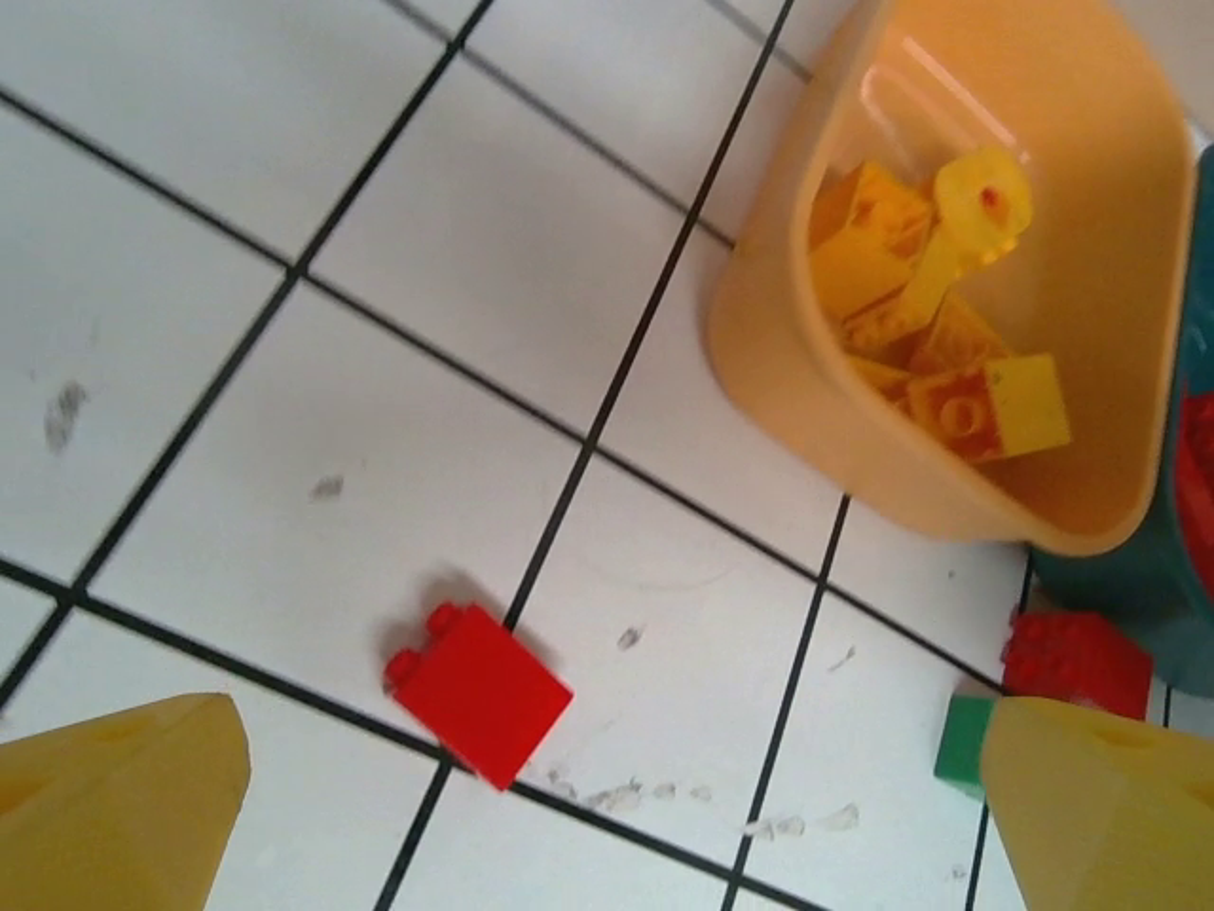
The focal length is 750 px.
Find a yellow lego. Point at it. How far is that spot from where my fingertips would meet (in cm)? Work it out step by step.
Where the fingertips would meet: pixel (614, 733), depth: about 9.4 cm
Yellow lego: pixel (869, 223), depth: about 25.6 cm
Forward = object depth - fingertip depth = 25.6 - 9.4 = 16.2 cm
Right of the fingertips: about 9.0 cm
Down from the fingertips: about -11.5 cm
Straight-line distance = sqrt(forward^2 + right^2 + down^2) = sqrt(16.2^2 + 9.0^2 + (-11.5)^2) = 21.8 cm
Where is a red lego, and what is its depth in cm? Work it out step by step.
Pixel: (475, 687)
Opposite edges: (429, 647), (537, 742)
Span in the image = sqrt((537 - 429)^2 + (742 - 647)^2) = 144 px
Real span: about 3.8 cm
Depth = focal length * real span / span in the image = 750 * 3.8 / 144 = 19.8 cm
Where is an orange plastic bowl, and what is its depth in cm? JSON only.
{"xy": [920, 84], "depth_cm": 34.3}
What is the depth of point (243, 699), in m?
0.18
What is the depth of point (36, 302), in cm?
18.2
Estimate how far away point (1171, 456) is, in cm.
25.9
